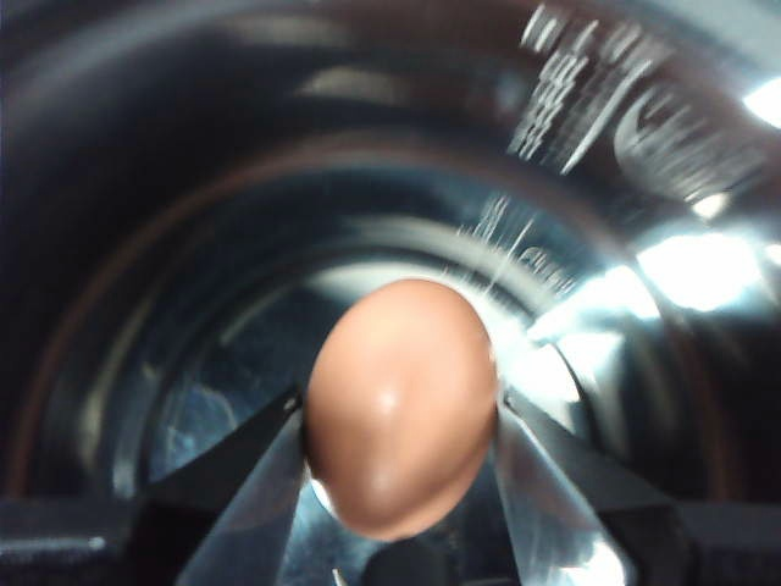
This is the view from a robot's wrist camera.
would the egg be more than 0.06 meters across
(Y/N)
N
